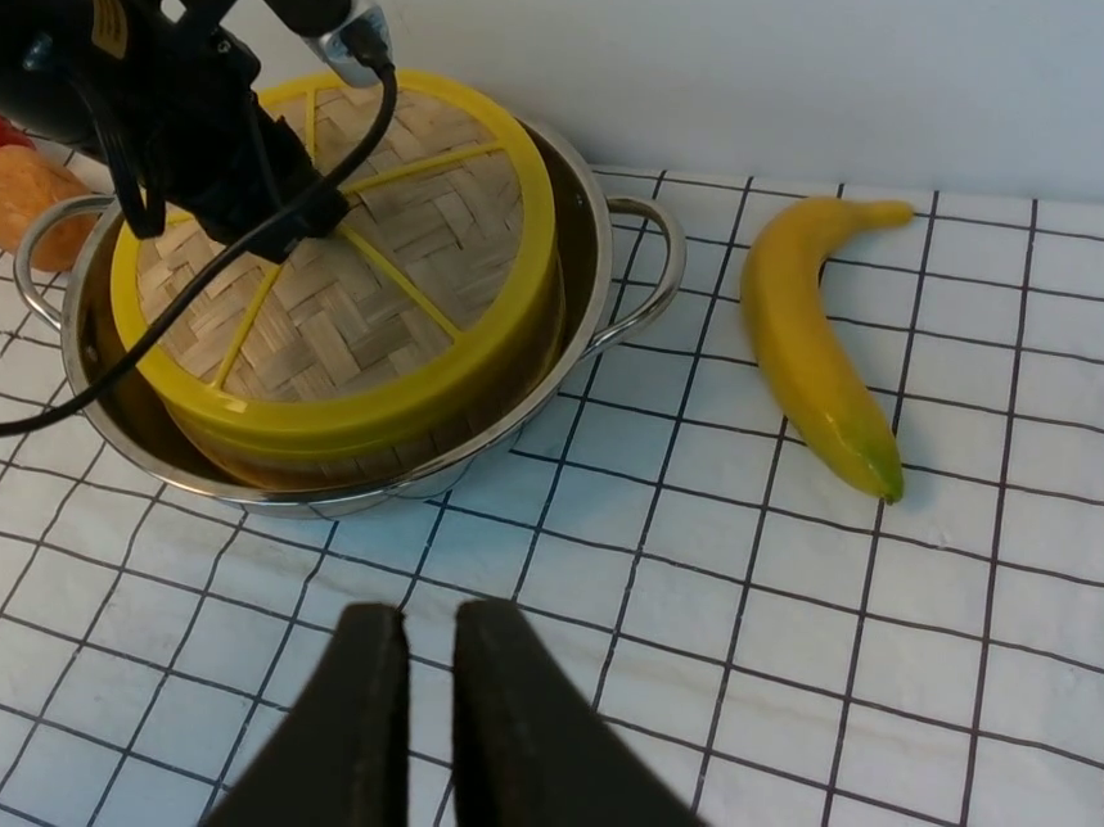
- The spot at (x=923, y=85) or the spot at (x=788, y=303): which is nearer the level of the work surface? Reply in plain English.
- The one that's lower is the spot at (x=788, y=303).
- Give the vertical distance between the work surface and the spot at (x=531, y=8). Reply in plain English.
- Measured up from the work surface, the spot at (x=531, y=8) is at 107 millimeters.
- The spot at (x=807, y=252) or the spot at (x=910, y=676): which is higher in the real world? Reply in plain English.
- The one that's higher is the spot at (x=807, y=252).
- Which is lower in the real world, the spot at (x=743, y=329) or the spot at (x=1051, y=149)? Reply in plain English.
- Of the spot at (x=743, y=329) and the spot at (x=1051, y=149), the spot at (x=743, y=329) is lower.
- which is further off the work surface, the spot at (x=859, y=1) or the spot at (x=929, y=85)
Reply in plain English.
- The one that's higher is the spot at (x=859, y=1).
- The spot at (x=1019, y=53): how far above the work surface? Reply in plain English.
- The spot at (x=1019, y=53) is 89 millimeters above the work surface.
